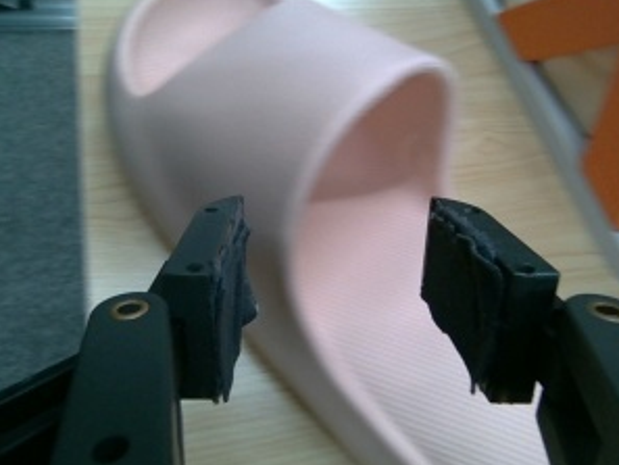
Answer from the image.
Estimate depth: the pink slipper at <309, 155>. Tell me briefly.
It's 13.0 centimeters away.
Looking at this photo, what's the depth of the spot at pixel <524, 23>? Tell me briefly.
Maybe 25.2 centimeters.
Tell me the depth offset from the spot at pixel <580, 363> to the spot at pixel <611, 205>. Tell me briefly.
Roughly 15.1 centimeters.
For this image, determine the depth of the spot at pixel <340, 288>. Tell me briefly.
That's 18.8 centimeters.
how far away is the spot at pixel <28, 230> from the camera in this shot
Tell me briefly.
81.8 centimeters, roughly.
Distance from the spot at pixel <105, 297> to the spot at pixel <340, 288>? Tell me briefly.
They're about 9.2 centimeters apart.
Tell me which of the spot at pixel <424, 42> and the spot at pixel <105, 297> sits nearer to the lens. Tell me briefly.
The spot at pixel <105, 297> is closer to the camera.
